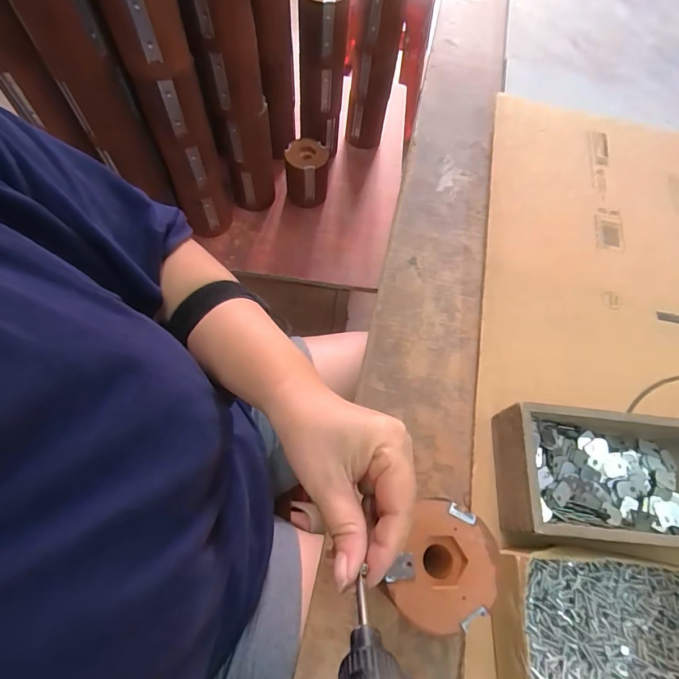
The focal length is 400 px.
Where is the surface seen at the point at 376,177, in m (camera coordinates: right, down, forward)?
(0.077, -0.337, 0.831)

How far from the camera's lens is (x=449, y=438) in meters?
0.41

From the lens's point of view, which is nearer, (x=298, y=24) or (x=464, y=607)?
(x=464, y=607)

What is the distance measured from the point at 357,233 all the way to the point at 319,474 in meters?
0.61

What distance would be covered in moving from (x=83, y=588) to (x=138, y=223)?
0.698 ft

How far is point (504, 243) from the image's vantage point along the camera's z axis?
1.565 ft

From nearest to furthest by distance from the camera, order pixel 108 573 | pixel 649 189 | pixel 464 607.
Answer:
pixel 108 573 < pixel 464 607 < pixel 649 189

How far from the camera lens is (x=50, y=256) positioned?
188mm

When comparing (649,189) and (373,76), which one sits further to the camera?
(373,76)

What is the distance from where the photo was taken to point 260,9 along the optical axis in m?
0.65

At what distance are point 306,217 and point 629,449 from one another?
0.62 meters

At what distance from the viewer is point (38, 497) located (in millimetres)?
152

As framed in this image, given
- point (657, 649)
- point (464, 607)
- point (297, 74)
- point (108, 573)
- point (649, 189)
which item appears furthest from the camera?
point (297, 74)

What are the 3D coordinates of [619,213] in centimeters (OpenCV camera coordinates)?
(35.9, -16.1, 51.2)

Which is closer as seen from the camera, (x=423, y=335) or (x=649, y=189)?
(x=423, y=335)

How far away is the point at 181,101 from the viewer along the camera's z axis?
507 mm

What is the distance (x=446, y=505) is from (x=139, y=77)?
0.57 metres

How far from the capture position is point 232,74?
1.783 ft

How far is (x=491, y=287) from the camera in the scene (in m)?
0.46

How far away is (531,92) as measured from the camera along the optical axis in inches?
25.62

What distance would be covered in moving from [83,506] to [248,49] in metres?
0.56

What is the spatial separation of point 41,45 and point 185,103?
156mm

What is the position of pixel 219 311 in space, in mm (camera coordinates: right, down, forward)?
(-84, -20, 282)
